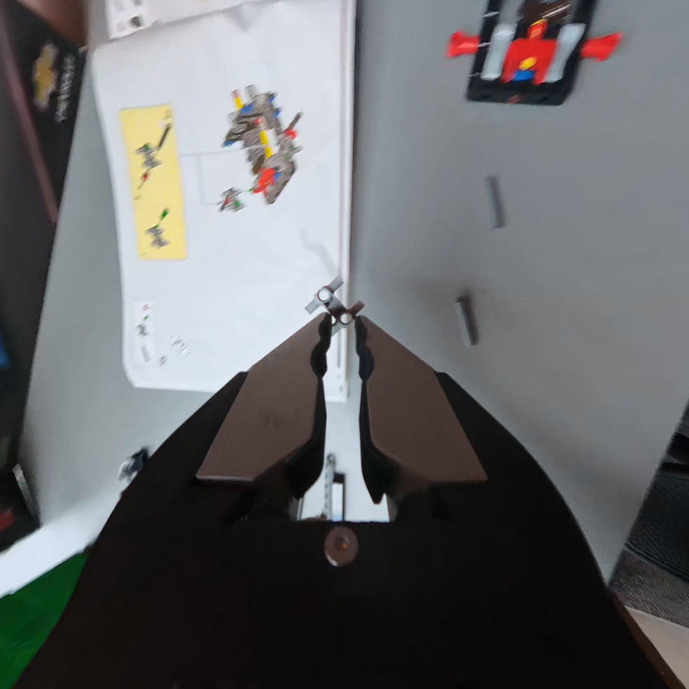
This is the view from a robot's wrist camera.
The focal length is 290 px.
Measured from the camera, the point at x=282, y=377 is 3.7 inches away.
In camera coordinates, the point at x=686, y=601 has a depth of 30.9 inches.
Of the point at x=504, y=495 and the point at x=465, y=360, the lower depth value goes to the point at x=504, y=495.
The distance between the lens and the point at x=140, y=489 is 2.4 inches.
From where the picture was taken, the point at x=191, y=101 is about 8.1 inches away.
The 3D distance between the point at x=282, y=377 and the point at x=504, y=495 comes to 2.6 inches.
The Euclidean distance from the point at x=192, y=289 to the point at x=191, y=101 measures 5.2 inches.
